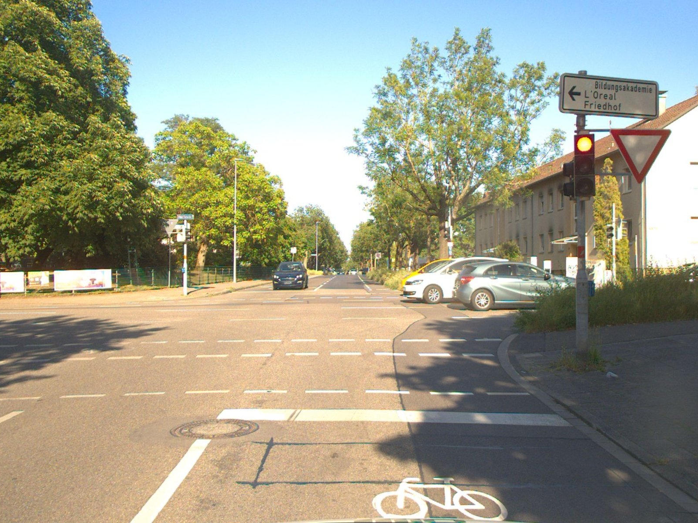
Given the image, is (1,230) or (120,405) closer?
(120,405)

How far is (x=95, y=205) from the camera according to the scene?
29.6 m

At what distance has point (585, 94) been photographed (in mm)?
9594

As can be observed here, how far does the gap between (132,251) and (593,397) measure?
29297 mm

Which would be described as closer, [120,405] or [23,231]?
[120,405]

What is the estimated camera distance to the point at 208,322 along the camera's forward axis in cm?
1778

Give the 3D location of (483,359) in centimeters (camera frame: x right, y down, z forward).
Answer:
(205, 142, 1065)

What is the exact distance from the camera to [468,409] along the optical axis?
7.30m

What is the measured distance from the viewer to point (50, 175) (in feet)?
99.2

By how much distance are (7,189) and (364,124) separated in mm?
17897

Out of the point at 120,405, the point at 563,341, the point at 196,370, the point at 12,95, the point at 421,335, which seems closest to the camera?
the point at 120,405

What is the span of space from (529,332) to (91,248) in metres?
23.7

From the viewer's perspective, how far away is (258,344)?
12.7m

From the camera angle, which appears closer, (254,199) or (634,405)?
(634,405)

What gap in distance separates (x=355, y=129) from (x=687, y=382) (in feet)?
104

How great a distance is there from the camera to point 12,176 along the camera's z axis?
30.2 metres

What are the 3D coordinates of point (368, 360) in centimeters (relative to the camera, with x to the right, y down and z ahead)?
(30, 142, 1063)

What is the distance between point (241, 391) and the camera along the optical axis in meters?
8.10

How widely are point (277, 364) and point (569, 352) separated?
164 inches

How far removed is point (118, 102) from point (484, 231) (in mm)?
42149

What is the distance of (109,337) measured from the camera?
14599 mm

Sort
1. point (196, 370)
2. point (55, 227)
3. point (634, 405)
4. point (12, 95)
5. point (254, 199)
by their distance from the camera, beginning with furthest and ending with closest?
point (254, 199), point (55, 227), point (12, 95), point (196, 370), point (634, 405)

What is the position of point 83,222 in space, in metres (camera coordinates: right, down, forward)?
(-11.21, -1.60, 30.18)
